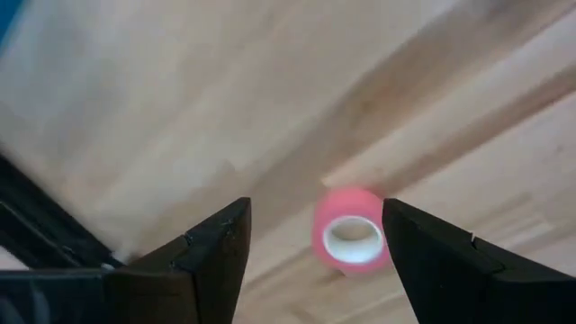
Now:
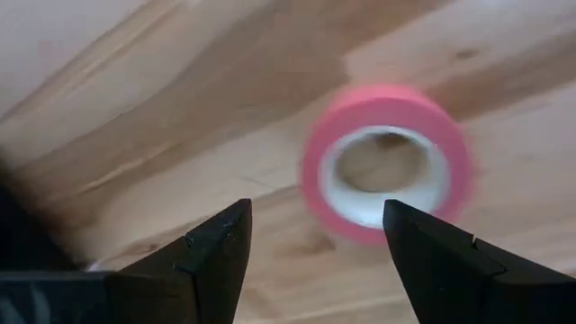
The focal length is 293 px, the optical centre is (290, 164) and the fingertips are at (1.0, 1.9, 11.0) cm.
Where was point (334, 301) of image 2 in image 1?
[350, 311]
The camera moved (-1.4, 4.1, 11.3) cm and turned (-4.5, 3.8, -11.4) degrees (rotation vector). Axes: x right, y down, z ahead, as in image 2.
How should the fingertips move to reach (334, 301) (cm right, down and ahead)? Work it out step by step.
In image 1: (350, 311)
Lens distortion: small
Corrected for the turn = (350, 311) rotated by (4.5, -3.8, 11.4) degrees = (302, 289)
Parallax in x = 302 - 334 = -32 px
Pixels from centre = 302 - 290 = 12 px
Depth = (focal length * move right - pixels from centre * move ahead) / parallax = (293 * (-1.4) - 12 * 11.3) / (-32) = (-410.2 - 135.6) / (-32) = -545.8 / (-32) = 17.1 cm
Right of the camera = (x - centre x) * depth / focal length = (334 - 290) * 17.1 / 293 = 2.6 cm
Down from the camera = (y - centre y) * depth / focal length = (301 - 164) * 17.1 / 293 = 8.0 cm
From the fingertips = (right, down, depth) - fingertips = (2.6, 8.0, 17.1) - (1.0, 1.9, 11.0) = (1.6, 6.1, 6.1) cm
Between the fingers? no
